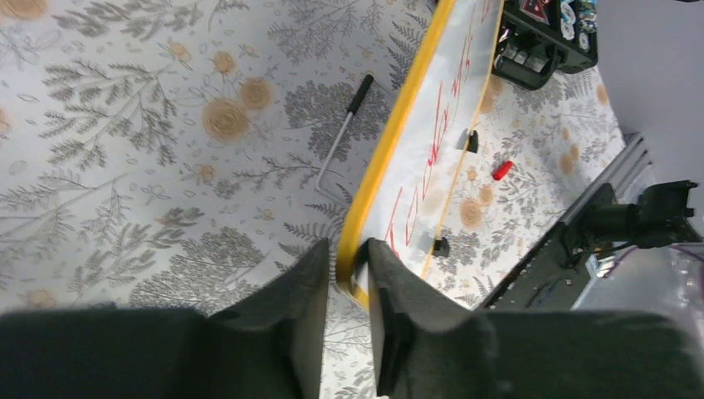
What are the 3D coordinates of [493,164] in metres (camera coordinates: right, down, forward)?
(0.201, -0.056, 0.511)

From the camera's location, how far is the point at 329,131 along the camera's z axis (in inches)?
14.93

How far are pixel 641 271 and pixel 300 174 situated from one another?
73.9 cm

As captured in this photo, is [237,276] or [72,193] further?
[237,276]

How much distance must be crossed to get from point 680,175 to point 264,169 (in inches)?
35.76

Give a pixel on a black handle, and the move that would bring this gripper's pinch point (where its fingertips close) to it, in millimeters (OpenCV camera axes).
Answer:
(339, 138), offset (-13, -88, 235)

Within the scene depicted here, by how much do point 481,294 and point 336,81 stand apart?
329 millimetres

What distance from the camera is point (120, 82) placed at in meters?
0.286

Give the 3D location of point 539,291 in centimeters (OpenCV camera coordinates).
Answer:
(28.0, 13.3, 53.6)

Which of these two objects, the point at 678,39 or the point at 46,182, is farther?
the point at 678,39

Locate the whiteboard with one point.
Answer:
[448,91]

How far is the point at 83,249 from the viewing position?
0.263 m

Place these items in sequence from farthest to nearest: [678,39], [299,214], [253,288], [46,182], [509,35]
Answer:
[678,39] → [509,35] → [299,214] → [46,182] → [253,288]

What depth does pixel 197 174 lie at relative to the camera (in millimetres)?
308

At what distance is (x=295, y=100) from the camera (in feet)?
1.190

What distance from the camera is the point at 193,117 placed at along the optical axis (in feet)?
1.022

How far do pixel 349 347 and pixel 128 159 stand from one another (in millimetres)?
268

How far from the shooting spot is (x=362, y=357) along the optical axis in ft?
1.225

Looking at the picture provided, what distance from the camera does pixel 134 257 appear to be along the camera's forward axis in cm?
27.9
